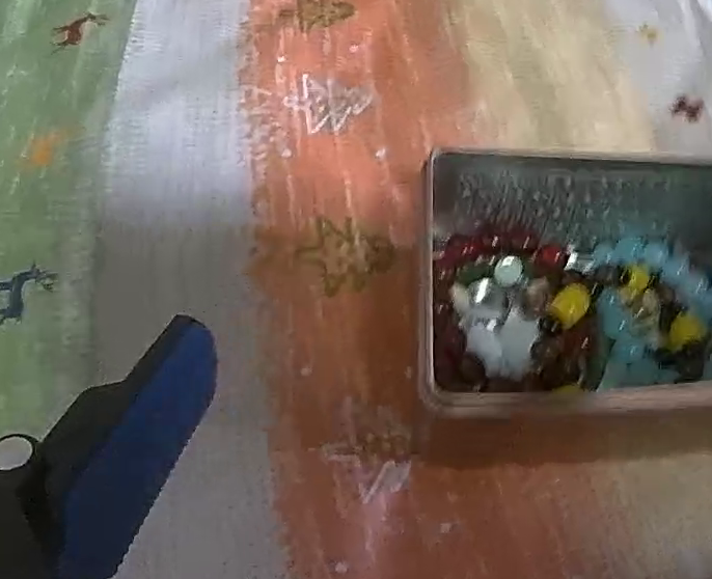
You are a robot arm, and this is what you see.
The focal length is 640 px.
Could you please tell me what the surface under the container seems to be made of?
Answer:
Woven fabric
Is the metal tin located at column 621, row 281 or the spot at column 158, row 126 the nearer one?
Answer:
The metal tin located at column 621, row 281.
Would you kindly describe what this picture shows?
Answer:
An open rectangular tin holding colourful beads sits on a striped, patterned cloth, with a dark blue and black gripper finger at the lower left.
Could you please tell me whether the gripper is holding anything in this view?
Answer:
No, nothing can be seen in the gripper's grasp.
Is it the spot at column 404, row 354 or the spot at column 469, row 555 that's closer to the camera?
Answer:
The spot at column 469, row 555.
